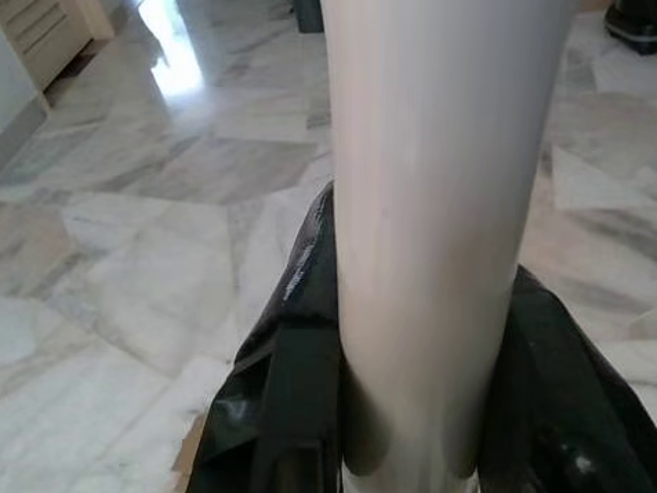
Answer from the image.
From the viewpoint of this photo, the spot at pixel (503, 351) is 6.8 cm away.
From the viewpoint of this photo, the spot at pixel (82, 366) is 109.3 cm away.
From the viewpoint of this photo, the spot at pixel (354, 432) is 7.7 cm away.
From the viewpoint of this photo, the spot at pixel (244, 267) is 121.2 cm away.
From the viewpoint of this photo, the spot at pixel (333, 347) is 6.9 cm away.
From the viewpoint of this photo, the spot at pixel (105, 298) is 122.4 cm away.
